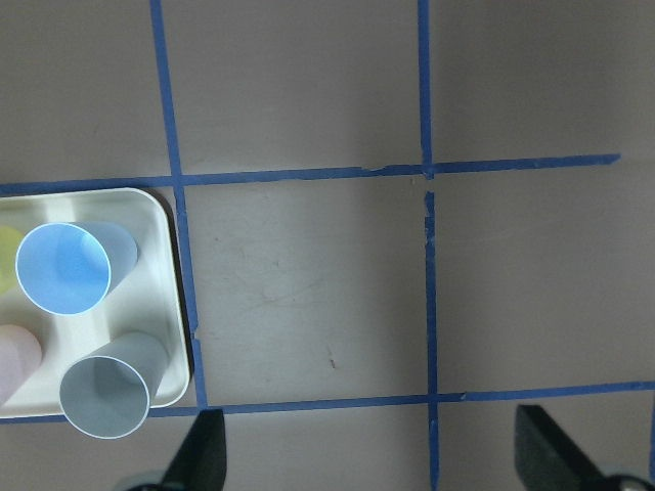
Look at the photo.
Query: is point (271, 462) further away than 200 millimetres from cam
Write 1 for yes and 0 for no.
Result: 1
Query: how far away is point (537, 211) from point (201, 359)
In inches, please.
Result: around 14.5 inches
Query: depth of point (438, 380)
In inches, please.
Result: around 19.6 inches
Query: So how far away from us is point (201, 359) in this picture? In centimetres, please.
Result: around 48.7 centimetres
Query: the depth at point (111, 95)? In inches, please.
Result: around 17.2 inches
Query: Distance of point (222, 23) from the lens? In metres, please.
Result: around 0.428 metres
